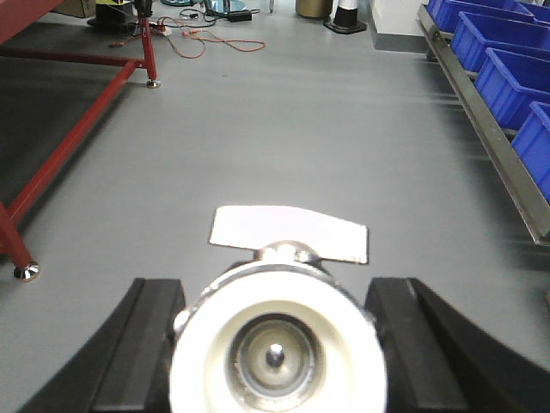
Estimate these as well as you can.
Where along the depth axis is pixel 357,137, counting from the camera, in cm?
Approximately 214.7 cm.
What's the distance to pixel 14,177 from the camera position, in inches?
It's 69.3 in away.
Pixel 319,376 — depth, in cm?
I'd estimate 10.5 cm.
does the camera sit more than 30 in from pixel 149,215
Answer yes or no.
yes
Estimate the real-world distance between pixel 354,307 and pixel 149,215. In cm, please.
Approximately 162.6 cm.
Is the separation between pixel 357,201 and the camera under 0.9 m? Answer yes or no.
no
